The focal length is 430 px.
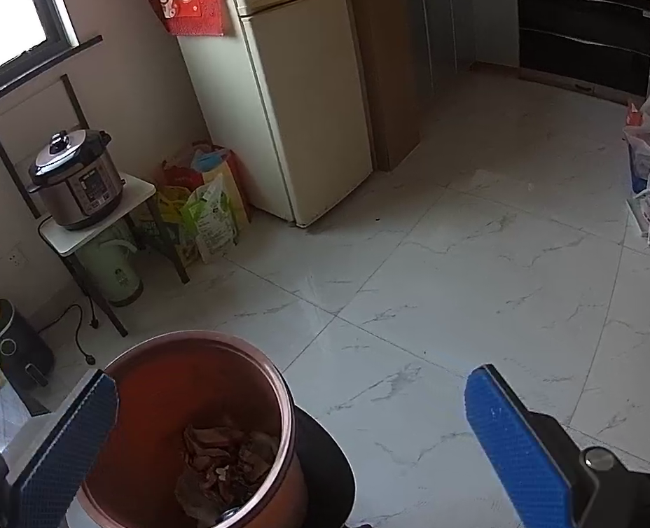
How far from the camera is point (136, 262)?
1.747 meters

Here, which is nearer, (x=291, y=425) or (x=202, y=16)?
(x=291, y=425)

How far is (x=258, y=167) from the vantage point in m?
1.627

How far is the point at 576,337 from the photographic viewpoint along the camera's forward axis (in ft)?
3.797

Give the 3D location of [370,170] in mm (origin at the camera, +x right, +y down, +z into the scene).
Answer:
(208, -414, 1887)

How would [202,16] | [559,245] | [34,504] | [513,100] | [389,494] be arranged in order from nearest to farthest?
[34,504]
[389,494]
[202,16]
[559,245]
[513,100]

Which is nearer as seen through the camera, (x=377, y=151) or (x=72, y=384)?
(x=72, y=384)

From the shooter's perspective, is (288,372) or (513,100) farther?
(513,100)

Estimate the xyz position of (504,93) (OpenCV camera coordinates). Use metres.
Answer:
(1.147, -1.047, 2.389)

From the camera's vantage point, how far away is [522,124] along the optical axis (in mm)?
2099

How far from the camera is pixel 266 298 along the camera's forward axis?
4.896 feet

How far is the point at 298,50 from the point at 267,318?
90.8 cm

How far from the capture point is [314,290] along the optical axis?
58.56 inches

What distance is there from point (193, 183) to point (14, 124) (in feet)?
2.456

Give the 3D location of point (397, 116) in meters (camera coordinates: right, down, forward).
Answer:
(0.334, -0.657, 1.843)

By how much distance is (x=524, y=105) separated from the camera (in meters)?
2.251

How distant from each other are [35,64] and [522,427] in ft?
5.976

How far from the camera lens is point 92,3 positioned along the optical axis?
1221 mm

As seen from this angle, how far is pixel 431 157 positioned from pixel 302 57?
0.880 metres

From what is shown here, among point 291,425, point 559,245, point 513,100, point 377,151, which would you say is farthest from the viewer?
point 513,100

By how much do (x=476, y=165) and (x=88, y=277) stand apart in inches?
65.96

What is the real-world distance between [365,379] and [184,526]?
2.563ft

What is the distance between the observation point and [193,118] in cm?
177.3
